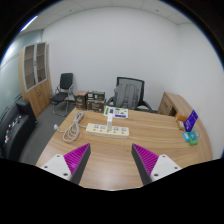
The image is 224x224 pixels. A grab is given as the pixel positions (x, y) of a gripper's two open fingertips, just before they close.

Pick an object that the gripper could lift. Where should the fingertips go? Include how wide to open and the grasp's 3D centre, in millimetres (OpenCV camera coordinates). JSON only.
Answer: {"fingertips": [[105, 122], [114, 123]], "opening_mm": 53, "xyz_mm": [-14, 67, 503]}

